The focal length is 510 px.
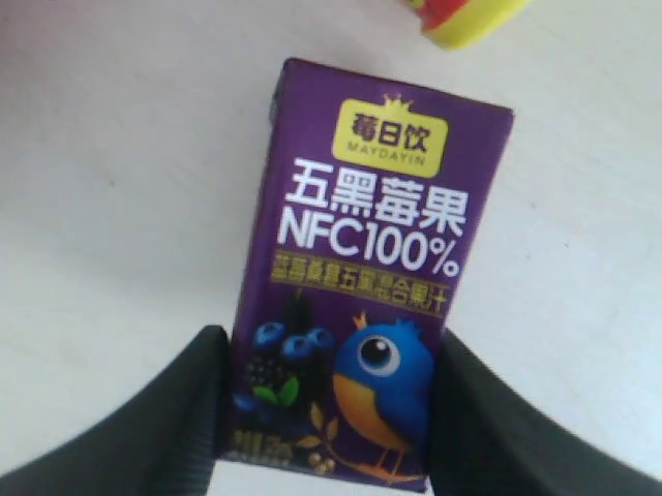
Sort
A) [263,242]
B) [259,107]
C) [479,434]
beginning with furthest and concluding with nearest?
[259,107] > [263,242] > [479,434]

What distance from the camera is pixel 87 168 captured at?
14.4 cm

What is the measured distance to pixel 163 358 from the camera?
0.158m

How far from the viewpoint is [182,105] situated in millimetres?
143

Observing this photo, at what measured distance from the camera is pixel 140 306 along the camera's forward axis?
0.154m

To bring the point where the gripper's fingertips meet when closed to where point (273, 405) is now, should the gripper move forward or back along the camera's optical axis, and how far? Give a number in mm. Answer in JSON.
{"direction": "back", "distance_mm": 18}

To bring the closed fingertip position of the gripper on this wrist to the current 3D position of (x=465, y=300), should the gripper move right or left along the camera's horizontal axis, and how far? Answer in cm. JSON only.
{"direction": "right", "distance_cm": 4.4}

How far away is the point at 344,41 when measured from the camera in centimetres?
14.3

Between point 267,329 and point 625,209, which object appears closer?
point 267,329

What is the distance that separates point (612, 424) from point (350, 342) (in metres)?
0.129

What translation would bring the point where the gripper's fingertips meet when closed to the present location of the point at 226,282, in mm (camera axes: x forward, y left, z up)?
(34, 31, 15)

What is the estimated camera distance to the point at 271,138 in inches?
3.93

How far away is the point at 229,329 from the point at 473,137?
9.6 centimetres

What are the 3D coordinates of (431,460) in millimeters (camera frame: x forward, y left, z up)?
(104, -21, -48)

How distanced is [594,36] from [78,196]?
0.509 feet

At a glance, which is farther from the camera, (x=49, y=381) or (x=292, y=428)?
(x=49, y=381)

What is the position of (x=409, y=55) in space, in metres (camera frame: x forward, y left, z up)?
(0.146, -0.023, 0.049)

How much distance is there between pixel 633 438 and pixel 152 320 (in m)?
0.169

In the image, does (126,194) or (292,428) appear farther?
(126,194)

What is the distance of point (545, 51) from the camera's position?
0.149 meters

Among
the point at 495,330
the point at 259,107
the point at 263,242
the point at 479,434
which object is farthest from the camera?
the point at 495,330

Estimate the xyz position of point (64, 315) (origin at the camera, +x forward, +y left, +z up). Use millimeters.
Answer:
(152, 78, -26)

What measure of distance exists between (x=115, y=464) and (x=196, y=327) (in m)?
0.093

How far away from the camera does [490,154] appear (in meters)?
0.100

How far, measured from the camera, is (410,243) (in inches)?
3.96

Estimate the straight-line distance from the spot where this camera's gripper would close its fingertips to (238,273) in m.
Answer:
0.047
